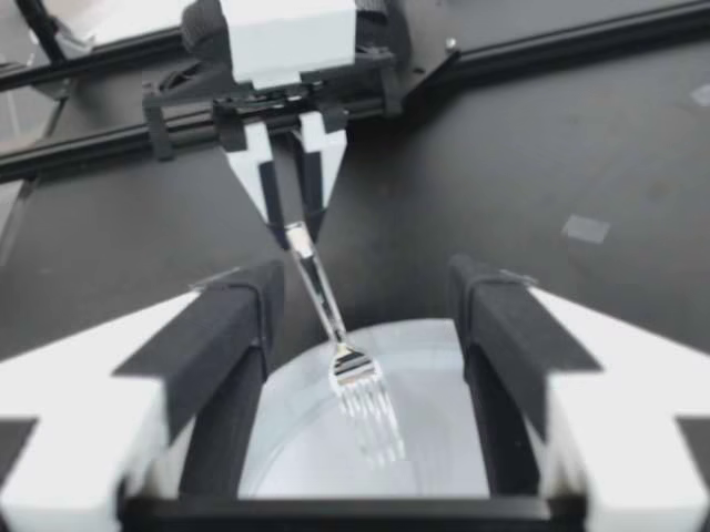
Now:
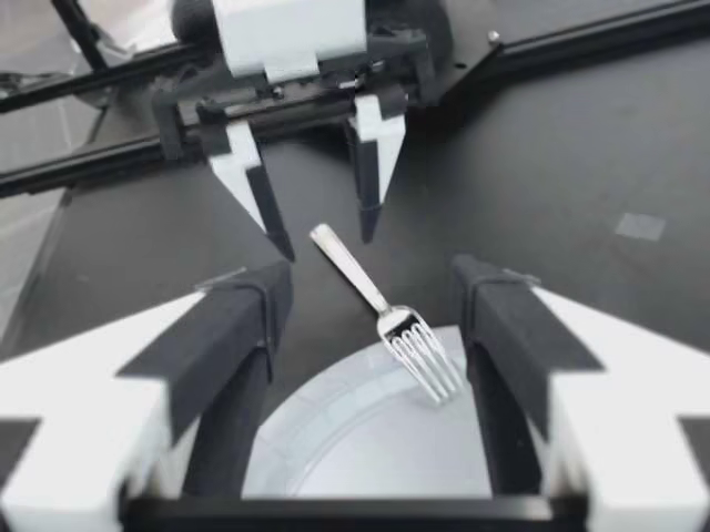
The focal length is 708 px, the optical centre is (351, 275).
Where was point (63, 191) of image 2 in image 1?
[22, 183]
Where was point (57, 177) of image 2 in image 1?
[18, 169]
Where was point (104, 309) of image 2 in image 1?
[66, 302]
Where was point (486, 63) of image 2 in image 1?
[443, 69]
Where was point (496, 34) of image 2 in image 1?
[453, 42]
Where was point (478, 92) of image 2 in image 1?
[435, 96]
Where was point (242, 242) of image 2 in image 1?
[205, 237]
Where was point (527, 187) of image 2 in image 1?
[481, 190]
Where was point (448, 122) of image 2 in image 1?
[407, 124]
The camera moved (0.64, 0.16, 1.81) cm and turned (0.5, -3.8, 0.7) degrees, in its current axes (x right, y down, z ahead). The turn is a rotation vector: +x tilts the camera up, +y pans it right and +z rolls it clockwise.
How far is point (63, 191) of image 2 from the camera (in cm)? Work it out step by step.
Same point in image 1: (22, 183)
Lens distortion: small
Corrected for the turn = (22, 183) rotated by (-0.5, 3.8, -0.7) degrees = (77, 195)
Disparity in x = 77 - 63 = 14 px
Pixels from centre = 77 - 351 = -274 px
Depth = (focal length * move right - pixels from centre * move ahead) / disparity = (708 * 0.64 - (-274) * 1.81) / 14 = (453.12 - (-495.94)) / 14 = 949.06 / 14 = 67.8 cm
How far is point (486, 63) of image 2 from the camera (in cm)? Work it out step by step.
Same point in image 1: (443, 69)
Lens distortion: small
Corrected for the turn = (443, 69) rotated by (-0.5, 3.8, -0.7) degrees = (488, 72)
Disparity in y = 72 - 63 = 9 px, too small to triangulate
Depth by eye ~ 61.3 cm
